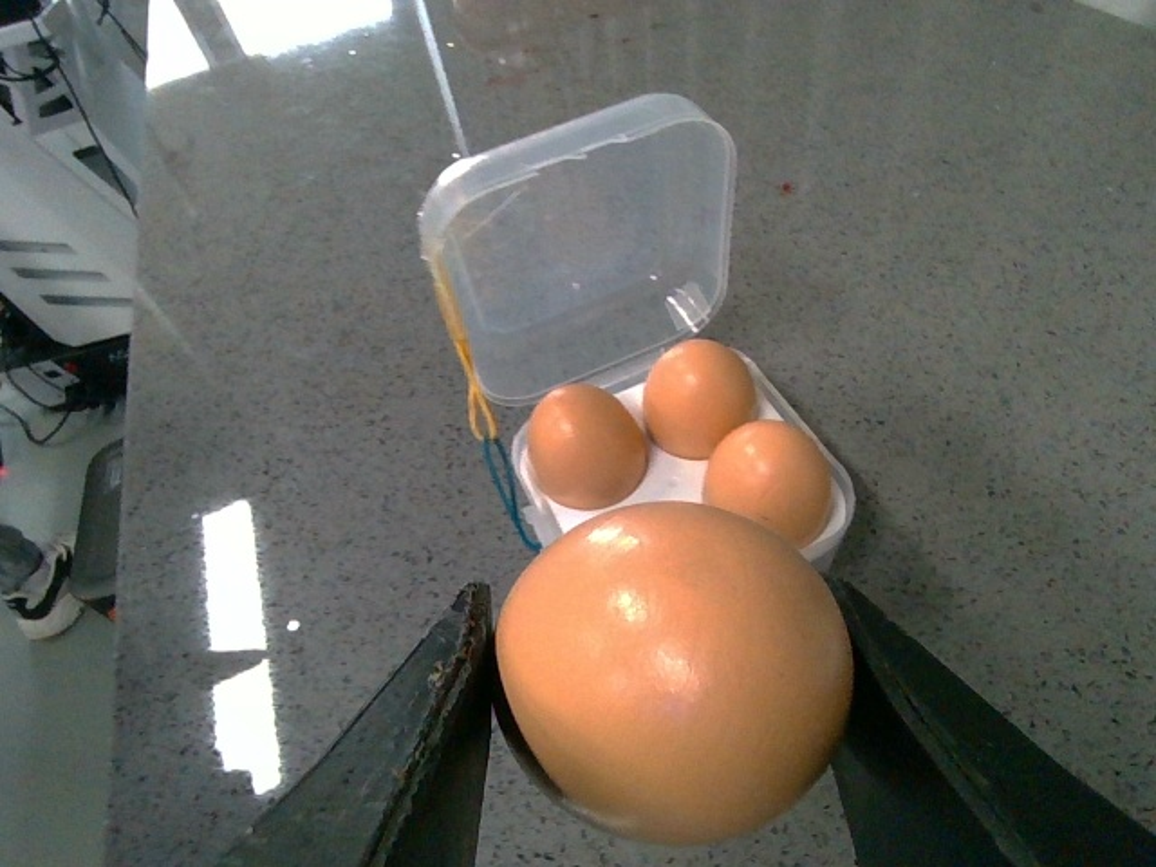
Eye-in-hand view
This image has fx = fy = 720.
Planning a pinch grasp on the egg: how wide is it? Measure in m. Answer in a sentence.
Answer: My estimate is 0.038 meters.
Depth of the egg from the viewer? Measure in m. Tell me briefly.
Answer: Close to 0.074 meters.
